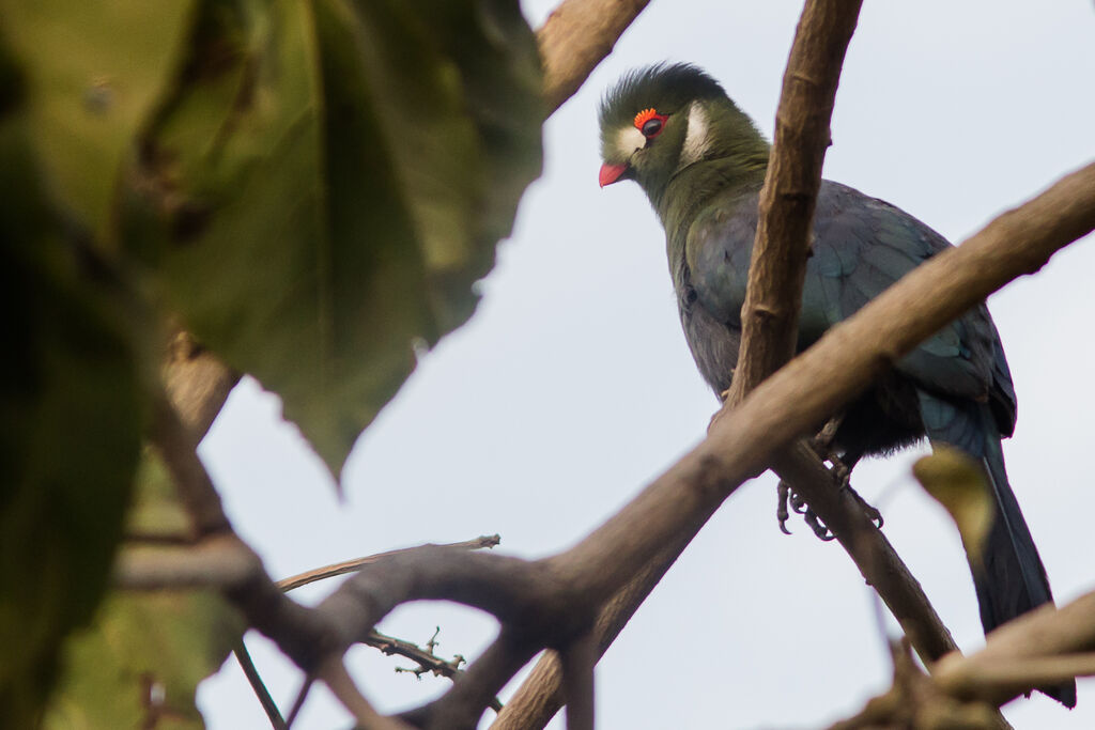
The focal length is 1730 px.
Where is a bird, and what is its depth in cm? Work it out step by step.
Pixel: (839, 278)
Endpoints: (621, 81), (1073, 702)
Size in pixels = √((1073 − 621)² + (702 − 81)²) = 768 px
Real size ≈ 40.0 cm
Depth = focal length × real size ÷ size in pixels = 1730 × 40.0 ÷ 768 = 90.1 cm
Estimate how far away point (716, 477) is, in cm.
42.3
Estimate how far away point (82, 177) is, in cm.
35.2
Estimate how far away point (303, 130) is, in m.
0.39
